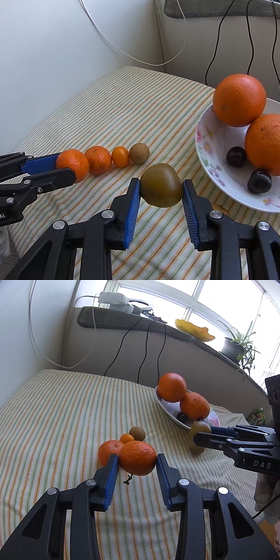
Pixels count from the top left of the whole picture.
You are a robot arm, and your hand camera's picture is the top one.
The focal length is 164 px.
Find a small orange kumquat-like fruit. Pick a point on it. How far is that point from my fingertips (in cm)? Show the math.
Where the fingertips would meet: pixel (160, 187), depth ≈ 12.9 cm
Small orange kumquat-like fruit: pixel (120, 156), depth ≈ 19.7 cm
Ahead = object depth - fingertip depth = 19.7 - 12.9 = 6.8 cm
Right of the fingertips ≈ -4.9 cm
Down from the fingertips ≈ -1.8 cm
Straight-line distance = √(ahead² + right² + down²) = √(6.8² + (-4.9)² + (-1.8)²) = 8.6 cm
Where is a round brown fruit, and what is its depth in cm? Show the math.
Position in the image: (139, 153)
Edges: (131, 161), (147, 146)
Size in pixels = √((147 - 131)² + (161 - 146)²) = 22 px
Actual size ≈ 2.7 cm
Distance = focal length × actual size / size in pixels = 164 × 2.7 / 22 = 20.1 cm
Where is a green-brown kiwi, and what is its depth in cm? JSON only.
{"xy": [161, 185], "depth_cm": 10.7}
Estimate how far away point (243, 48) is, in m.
0.302
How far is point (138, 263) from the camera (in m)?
0.125
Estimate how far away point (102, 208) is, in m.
0.169
